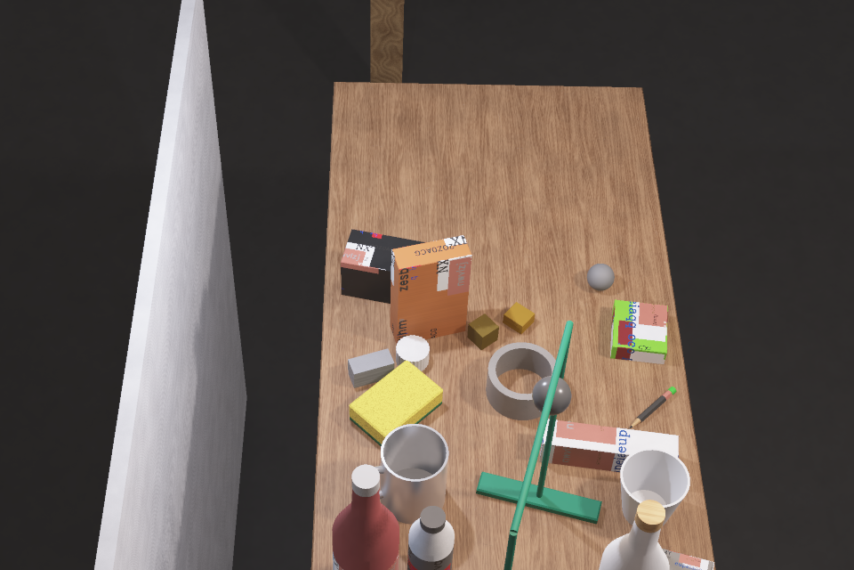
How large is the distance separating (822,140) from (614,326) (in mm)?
1815

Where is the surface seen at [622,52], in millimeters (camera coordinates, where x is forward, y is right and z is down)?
(3807, 517, -616)

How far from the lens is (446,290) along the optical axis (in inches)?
76.76

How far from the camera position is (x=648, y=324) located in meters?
2.018

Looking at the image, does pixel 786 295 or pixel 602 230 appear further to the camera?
pixel 786 295

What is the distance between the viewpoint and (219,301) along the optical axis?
251.9 centimetres

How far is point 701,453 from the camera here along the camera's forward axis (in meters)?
3.011

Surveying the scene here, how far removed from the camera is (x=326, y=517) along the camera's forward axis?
183.6cm

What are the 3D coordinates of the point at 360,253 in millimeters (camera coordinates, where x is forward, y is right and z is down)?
(2024, -93, -44)

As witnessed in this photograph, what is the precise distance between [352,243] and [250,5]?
2.003 meters

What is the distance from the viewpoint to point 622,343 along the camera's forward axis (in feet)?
6.546

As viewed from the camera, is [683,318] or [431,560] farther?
[683,318]

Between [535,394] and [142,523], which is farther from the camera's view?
[142,523]

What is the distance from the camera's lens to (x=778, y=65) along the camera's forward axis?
379.4 cm

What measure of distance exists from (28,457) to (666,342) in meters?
1.520

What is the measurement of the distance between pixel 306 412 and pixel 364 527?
148.6 cm

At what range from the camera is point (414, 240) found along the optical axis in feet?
6.699
